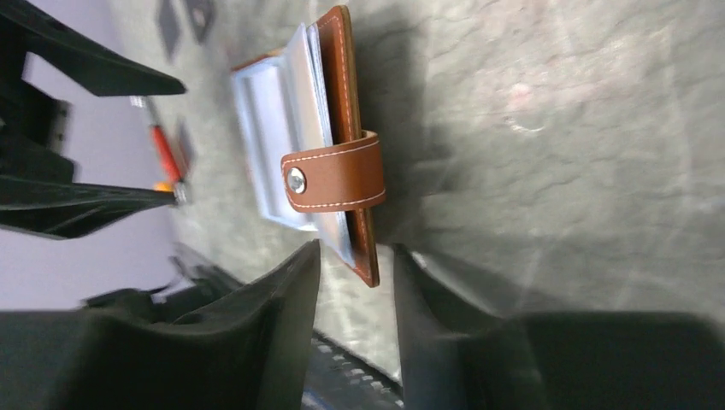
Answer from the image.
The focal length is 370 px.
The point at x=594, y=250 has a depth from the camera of 9.8 cm.
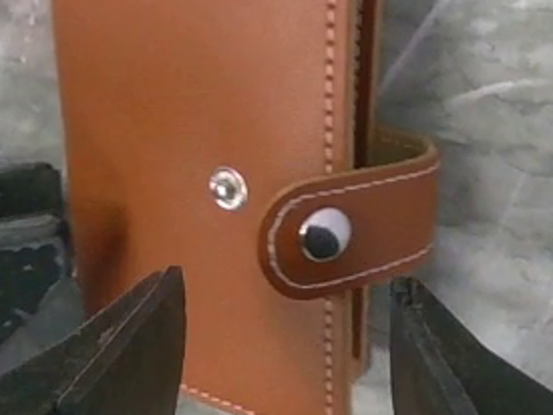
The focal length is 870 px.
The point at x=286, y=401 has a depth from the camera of 17.8 cm.
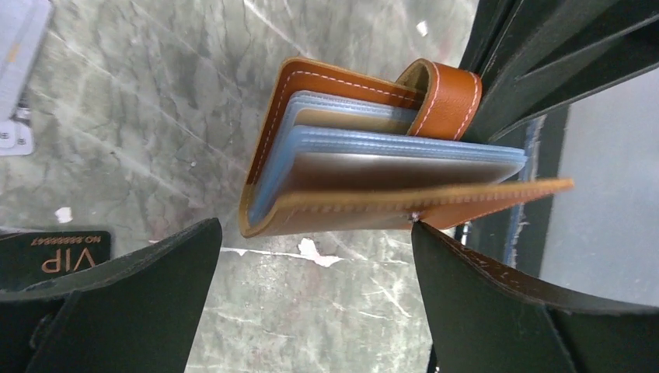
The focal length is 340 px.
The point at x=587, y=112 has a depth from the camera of 35.1 cm.
